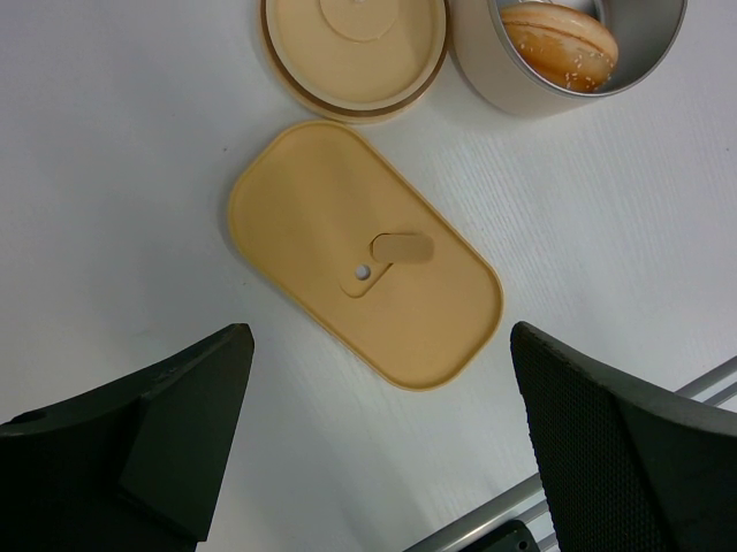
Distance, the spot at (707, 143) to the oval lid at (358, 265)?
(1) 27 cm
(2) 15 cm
1
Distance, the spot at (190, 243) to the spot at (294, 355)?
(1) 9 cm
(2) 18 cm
1
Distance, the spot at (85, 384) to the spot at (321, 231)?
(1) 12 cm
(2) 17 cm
2
